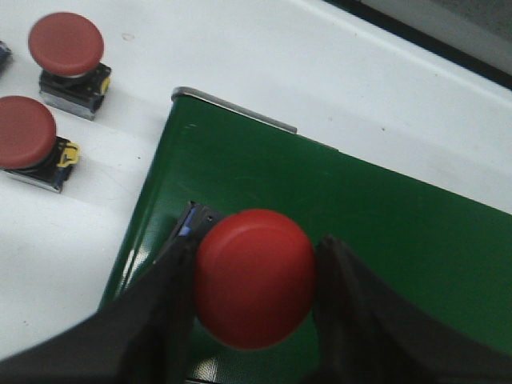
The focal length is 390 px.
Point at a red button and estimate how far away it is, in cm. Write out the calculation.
Location: (27, 123)
Opposite edges: (28, 98), (28, 166)
Apparent size = 166 - 98 = 68 px
Actual size ≈ 3.6 cm
Depth = focal length * actual size / apparent size = 390 * 3.6 / 68 = 20.6 cm
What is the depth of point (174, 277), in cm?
9.5
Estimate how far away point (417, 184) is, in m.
0.28
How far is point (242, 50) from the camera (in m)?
0.34
